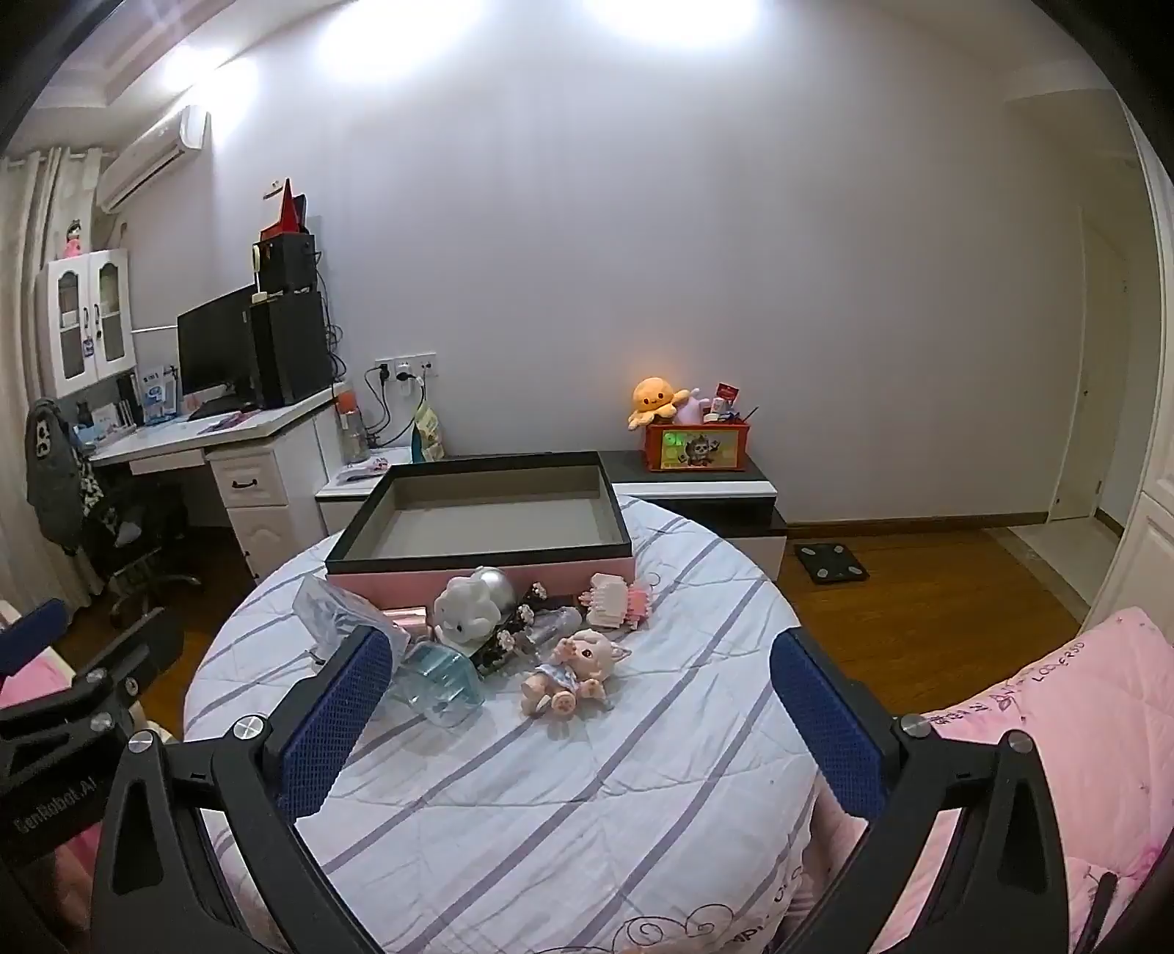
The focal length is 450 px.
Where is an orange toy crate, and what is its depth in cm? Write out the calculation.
Location: (670, 445)
Opposite edges: (696, 426), (697, 470)
Size in pixels = √((697 − 696)² + (470 − 426)²) = 44 px
True size ≈ 14.4 cm
Depth = focal length × true size / size in pixels = 450 × 14.4 / 44 = 147.3 cm
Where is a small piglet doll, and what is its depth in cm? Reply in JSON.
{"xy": [577, 671], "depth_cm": 29.9}
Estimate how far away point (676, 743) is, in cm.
26.0
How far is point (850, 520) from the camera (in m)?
1.75
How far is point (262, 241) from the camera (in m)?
1.02
